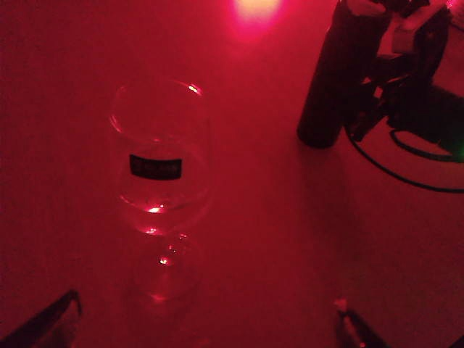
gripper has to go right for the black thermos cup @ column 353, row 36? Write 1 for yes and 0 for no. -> 1
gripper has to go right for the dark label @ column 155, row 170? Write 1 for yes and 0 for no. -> 0
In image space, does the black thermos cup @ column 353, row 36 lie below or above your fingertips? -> above
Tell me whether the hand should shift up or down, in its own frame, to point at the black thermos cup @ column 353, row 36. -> up
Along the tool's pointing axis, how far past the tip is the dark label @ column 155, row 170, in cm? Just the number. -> 9.9
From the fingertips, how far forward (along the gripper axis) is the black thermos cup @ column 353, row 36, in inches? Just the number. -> 13.0
